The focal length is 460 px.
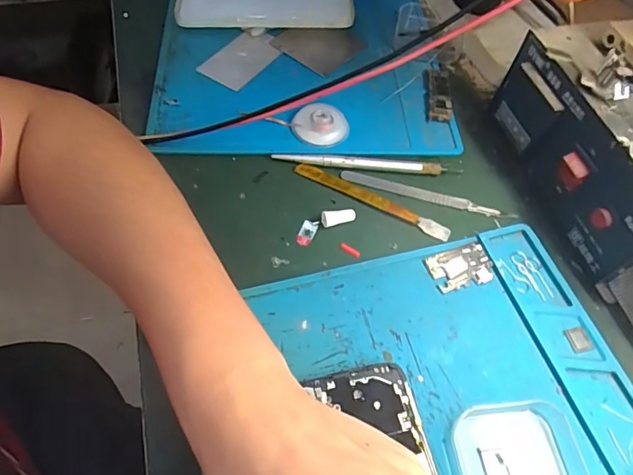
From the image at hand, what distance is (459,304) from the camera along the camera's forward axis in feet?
0.976

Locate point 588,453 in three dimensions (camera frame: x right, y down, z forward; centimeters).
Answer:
(14.7, 11.6, 25.4)

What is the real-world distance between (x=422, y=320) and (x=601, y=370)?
10.8 centimetres

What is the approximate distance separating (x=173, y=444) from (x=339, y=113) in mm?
259

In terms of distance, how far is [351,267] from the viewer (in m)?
0.305

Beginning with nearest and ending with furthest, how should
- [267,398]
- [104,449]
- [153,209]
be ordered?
[267,398] < [153,209] < [104,449]

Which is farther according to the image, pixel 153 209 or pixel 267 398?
pixel 153 209

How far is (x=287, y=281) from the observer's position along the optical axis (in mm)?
296

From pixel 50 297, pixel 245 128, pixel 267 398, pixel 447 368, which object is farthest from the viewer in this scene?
pixel 50 297

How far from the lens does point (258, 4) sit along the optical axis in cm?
46.2

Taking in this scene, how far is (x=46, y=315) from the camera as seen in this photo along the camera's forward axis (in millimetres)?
1094

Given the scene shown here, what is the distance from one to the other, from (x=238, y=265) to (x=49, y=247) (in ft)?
3.364

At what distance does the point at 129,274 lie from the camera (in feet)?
0.744

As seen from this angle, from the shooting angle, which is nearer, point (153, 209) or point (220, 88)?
point (153, 209)

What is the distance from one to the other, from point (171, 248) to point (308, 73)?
23.8 cm

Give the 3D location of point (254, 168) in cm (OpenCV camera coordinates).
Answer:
(-4.7, -5.2, 34.6)

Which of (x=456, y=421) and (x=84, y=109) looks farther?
(x=84, y=109)

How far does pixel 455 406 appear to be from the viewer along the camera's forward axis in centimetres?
26.5

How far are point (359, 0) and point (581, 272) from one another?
0.347 meters

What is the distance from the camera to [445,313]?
294 millimetres

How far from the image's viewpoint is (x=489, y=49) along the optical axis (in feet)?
1.354

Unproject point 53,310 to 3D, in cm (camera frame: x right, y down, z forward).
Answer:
(-63.2, 17.4, 109.9)
